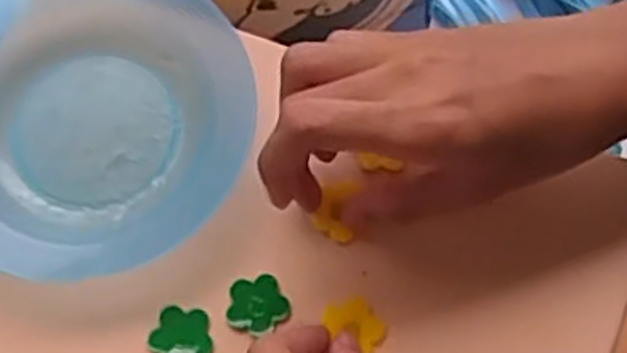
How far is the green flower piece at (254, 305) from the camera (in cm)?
33.8
